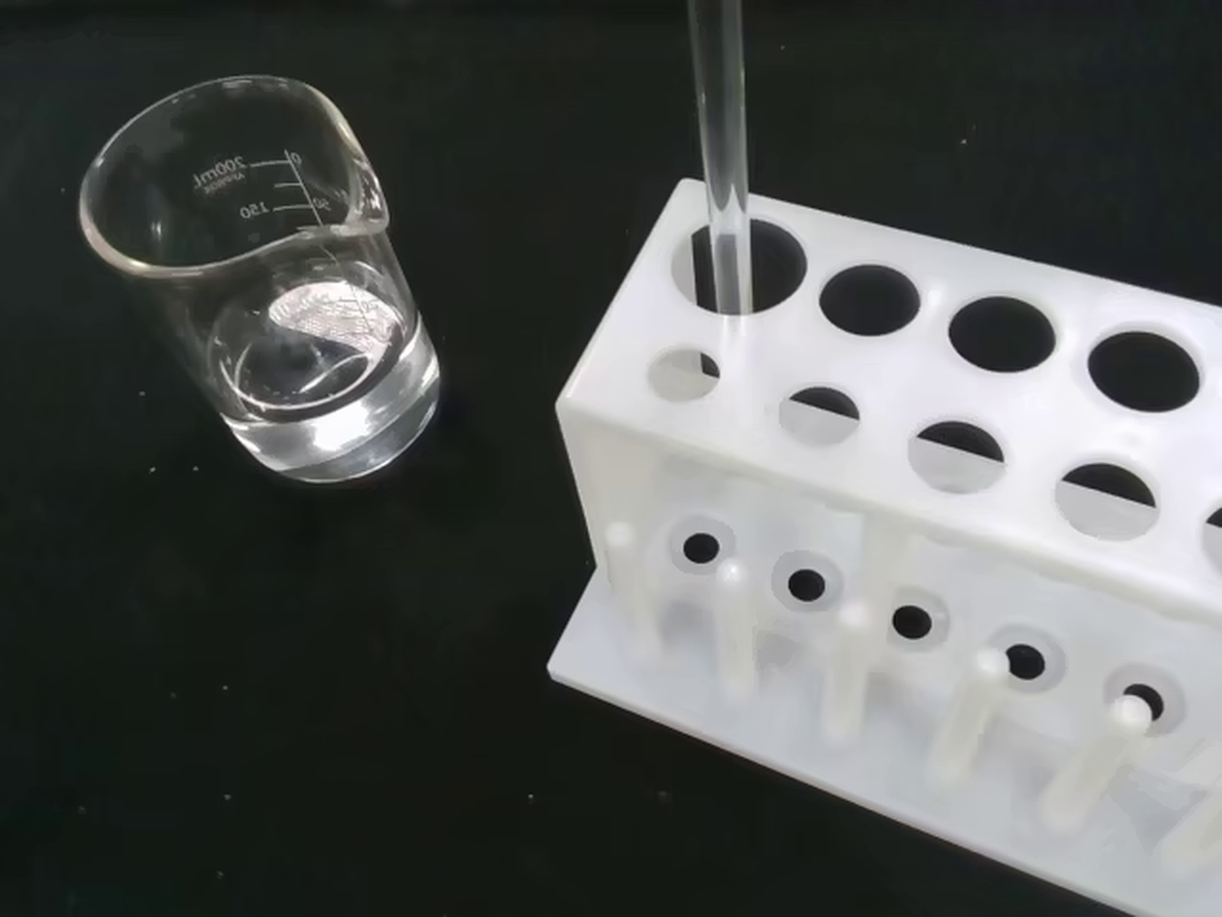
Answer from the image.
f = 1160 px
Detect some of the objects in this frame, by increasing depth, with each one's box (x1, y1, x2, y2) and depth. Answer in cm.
clear glass rod: [687, 0, 752, 315]; 20.1 cm
white test tube rack: [550, 181, 1222, 917]; 22.8 cm
clear glass beaker: [78, 76, 439, 483]; 33.3 cm

